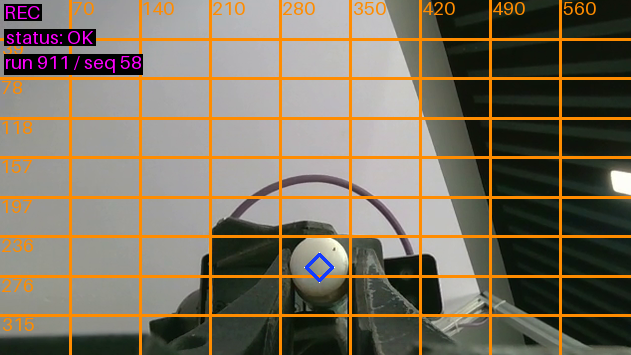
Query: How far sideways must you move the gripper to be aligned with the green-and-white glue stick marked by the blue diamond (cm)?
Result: left: 0.2 centimeters
